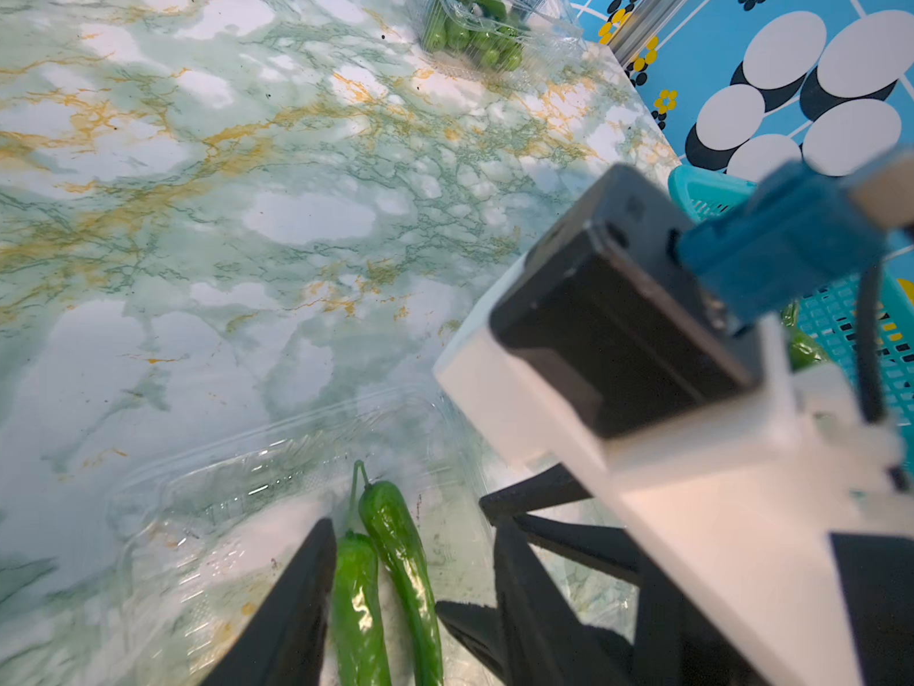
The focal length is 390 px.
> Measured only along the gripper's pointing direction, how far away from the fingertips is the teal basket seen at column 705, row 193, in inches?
Approx. 9.0 inches.
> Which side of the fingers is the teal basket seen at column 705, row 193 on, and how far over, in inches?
Right: 8.6 inches.
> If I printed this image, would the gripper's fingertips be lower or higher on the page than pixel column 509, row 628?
Higher.
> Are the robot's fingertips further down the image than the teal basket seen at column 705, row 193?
Yes.
